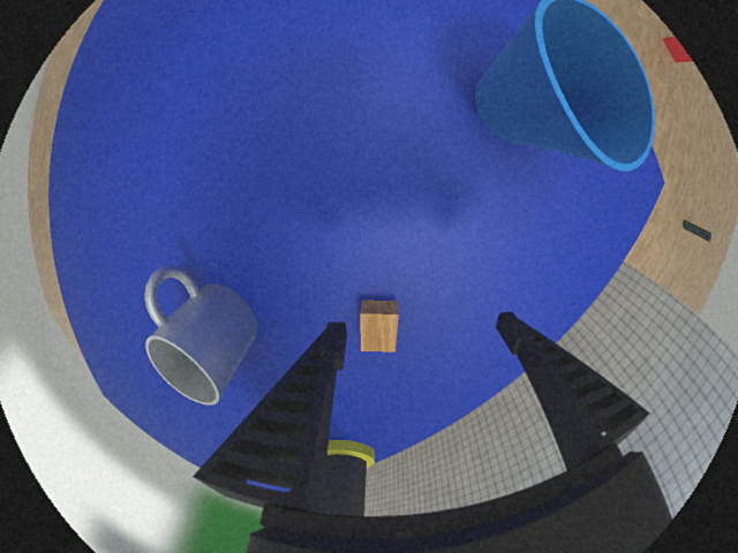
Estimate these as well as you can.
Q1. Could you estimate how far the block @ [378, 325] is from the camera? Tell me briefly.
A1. Roughly 17.4 centimetres.

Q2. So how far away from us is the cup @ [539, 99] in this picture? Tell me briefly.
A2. Its depth is about 5.6 centimetres.

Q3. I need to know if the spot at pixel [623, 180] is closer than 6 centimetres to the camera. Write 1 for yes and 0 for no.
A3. 0

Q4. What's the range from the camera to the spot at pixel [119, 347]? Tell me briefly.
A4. Somewhere near 26.3 centimetres.

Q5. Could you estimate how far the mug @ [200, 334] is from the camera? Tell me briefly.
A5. The mug @ [200, 334] sits about 13.8 centimetres away.

